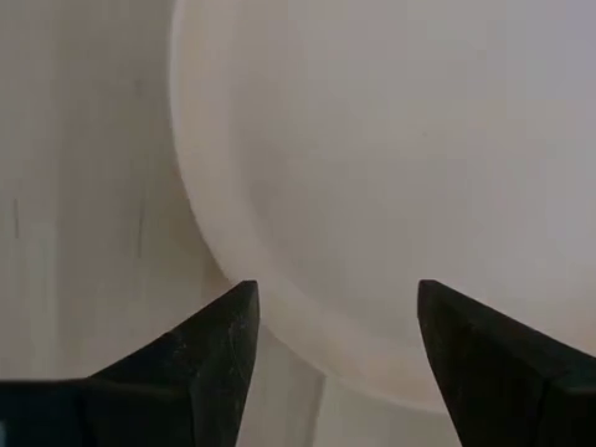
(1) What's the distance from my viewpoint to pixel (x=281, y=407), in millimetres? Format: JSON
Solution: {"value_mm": 136}
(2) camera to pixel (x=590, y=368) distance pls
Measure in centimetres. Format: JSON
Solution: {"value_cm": 6.0}
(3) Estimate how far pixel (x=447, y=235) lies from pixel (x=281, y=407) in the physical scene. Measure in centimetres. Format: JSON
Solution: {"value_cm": 8.0}
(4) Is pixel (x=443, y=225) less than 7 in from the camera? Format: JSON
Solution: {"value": true}
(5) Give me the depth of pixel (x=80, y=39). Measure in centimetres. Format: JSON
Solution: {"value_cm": 10.7}
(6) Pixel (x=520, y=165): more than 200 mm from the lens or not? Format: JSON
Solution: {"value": false}
